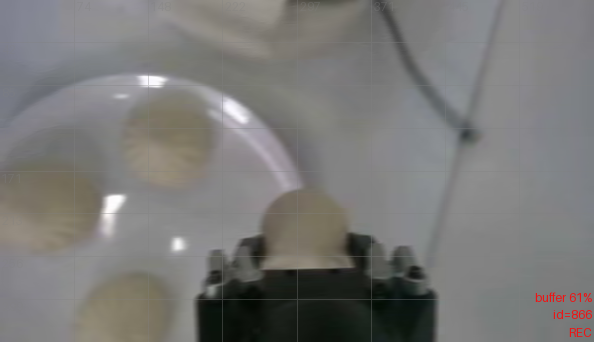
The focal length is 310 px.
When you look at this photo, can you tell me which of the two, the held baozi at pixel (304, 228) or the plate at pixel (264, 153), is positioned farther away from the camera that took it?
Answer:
The plate is deeper.
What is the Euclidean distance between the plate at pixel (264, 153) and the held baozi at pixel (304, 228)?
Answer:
Best guess: 12.7 centimeters.
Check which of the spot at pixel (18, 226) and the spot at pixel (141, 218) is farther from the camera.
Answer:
Looks like the spot at pixel (141, 218).
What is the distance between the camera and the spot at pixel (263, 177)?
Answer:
Somewhere near 33.1 centimeters.
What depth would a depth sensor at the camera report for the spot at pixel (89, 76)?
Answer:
Close to 30.3 centimeters.
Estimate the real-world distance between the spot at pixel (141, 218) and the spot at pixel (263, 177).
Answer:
Roughly 13.1 centimeters in a straight line.
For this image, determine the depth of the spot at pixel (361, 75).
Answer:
Maybe 37.6 centimeters.
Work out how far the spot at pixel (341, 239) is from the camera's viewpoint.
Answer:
22.6 centimeters from the camera.
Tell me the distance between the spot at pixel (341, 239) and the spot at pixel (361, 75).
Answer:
About 23.2 centimeters apart.
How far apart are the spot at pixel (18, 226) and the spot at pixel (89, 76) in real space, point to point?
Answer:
Close to 15.3 centimeters.
